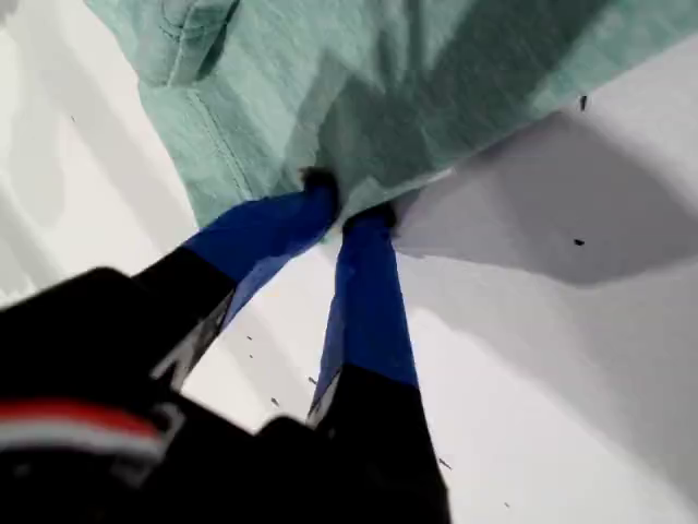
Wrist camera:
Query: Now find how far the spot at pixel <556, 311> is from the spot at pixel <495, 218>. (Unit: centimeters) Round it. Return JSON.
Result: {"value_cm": 3}
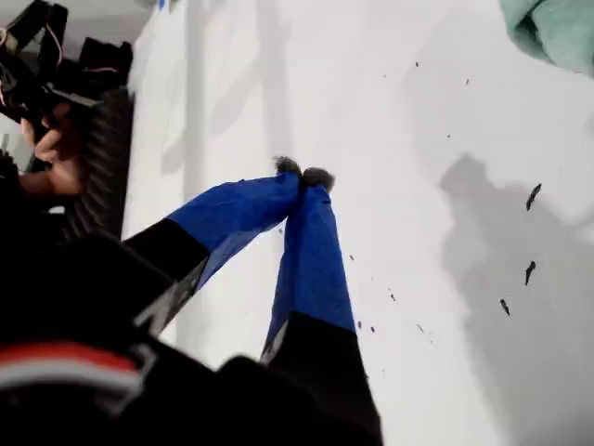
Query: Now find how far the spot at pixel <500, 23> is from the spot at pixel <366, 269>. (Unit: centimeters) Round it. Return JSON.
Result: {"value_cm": 13}
